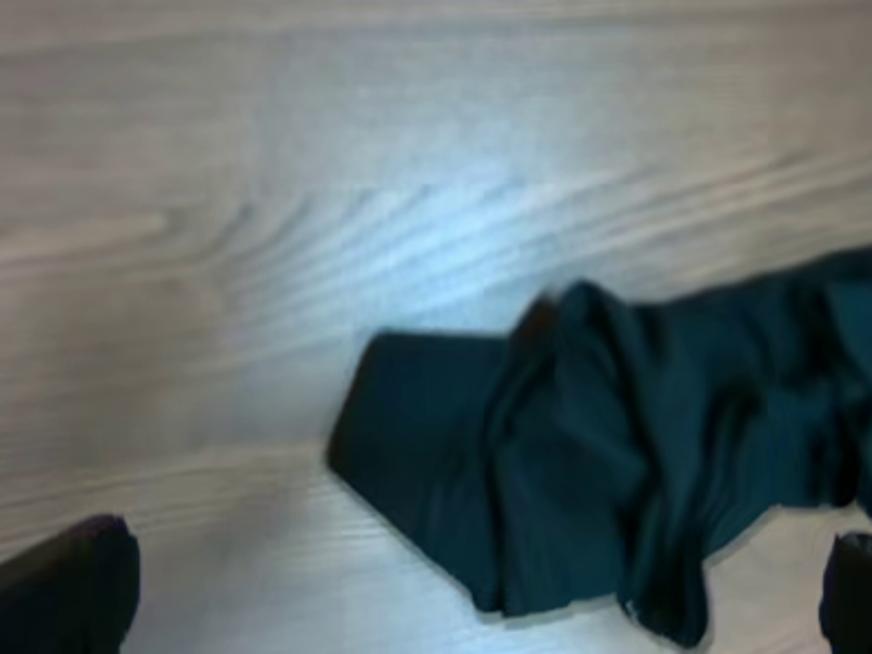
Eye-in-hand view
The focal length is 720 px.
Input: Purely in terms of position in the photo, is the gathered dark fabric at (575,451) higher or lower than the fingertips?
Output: higher
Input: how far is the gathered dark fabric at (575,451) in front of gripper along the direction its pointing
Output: 208 mm
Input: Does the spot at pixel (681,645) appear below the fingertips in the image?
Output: yes
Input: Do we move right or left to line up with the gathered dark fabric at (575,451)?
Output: right
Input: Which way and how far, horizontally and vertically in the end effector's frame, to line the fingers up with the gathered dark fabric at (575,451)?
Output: right by 43 mm / down by 144 mm
